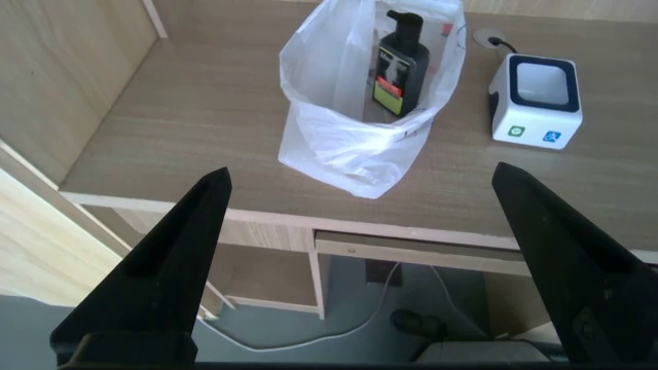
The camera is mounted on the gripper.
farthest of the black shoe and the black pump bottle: black shoe
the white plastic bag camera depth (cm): 35.0
